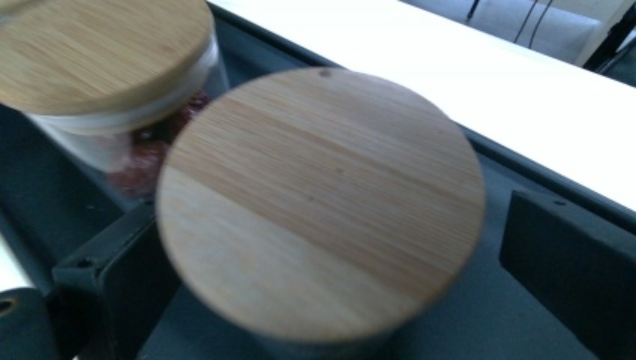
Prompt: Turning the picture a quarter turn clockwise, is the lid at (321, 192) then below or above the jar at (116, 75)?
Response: below

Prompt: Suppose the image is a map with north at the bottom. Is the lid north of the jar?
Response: yes

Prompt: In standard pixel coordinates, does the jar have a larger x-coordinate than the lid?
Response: no

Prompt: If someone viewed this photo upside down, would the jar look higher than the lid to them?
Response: no

